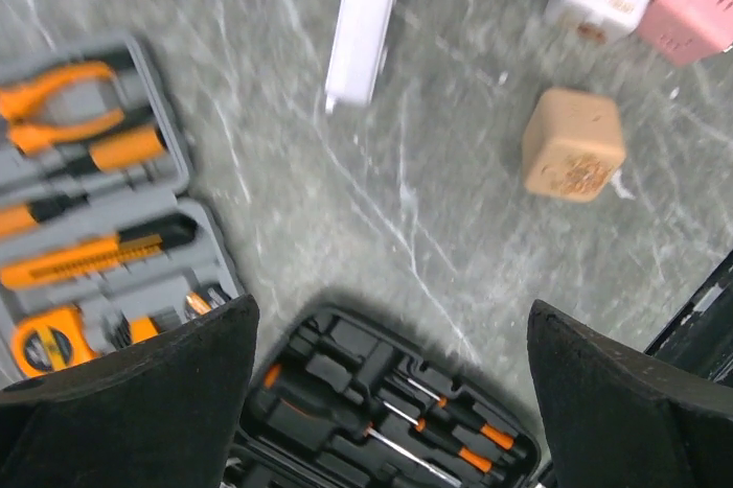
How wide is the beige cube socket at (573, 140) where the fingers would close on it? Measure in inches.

Close to 3in.

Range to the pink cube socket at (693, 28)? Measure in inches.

12in or so.

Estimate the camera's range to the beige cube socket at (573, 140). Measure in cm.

The camera is 30cm from the beige cube socket at (573, 140).

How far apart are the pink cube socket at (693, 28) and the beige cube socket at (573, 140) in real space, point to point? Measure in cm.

My estimate is 12cm.

